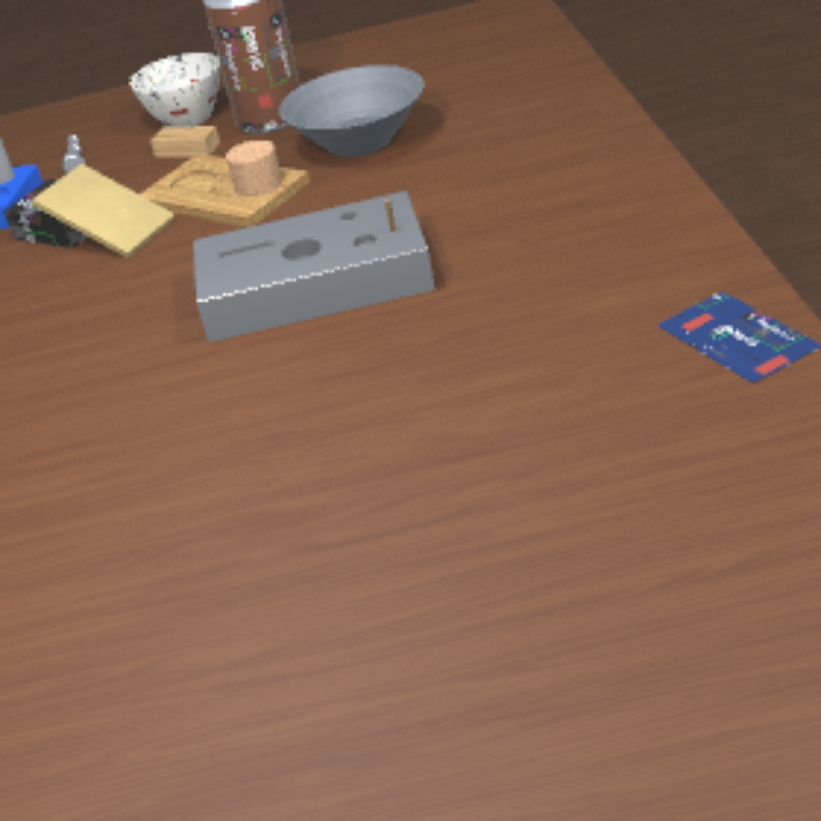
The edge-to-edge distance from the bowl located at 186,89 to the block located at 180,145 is 1.9 cm.
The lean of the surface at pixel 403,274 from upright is 0 deg.
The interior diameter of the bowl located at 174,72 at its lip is 8.1 cm.
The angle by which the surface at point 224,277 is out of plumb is 90 deg.
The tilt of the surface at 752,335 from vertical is 90 deg.
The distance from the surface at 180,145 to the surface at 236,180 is 13.6 cm.
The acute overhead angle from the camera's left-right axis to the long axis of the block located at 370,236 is 9 deg.
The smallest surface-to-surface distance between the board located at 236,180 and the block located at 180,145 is 1.4 cm.
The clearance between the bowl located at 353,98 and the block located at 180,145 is 8.2 cm.
